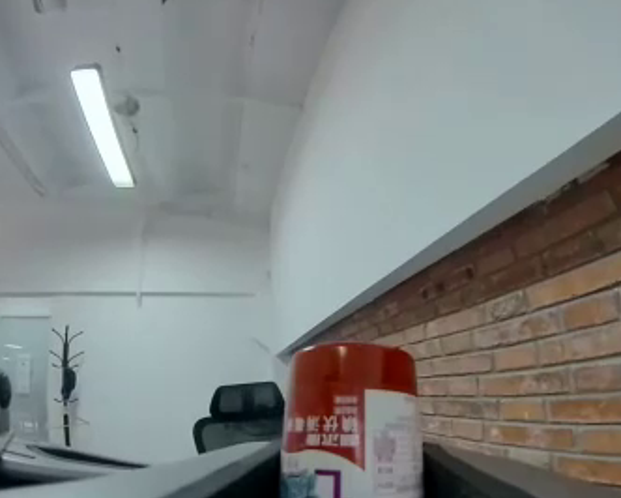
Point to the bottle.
(350, 463)
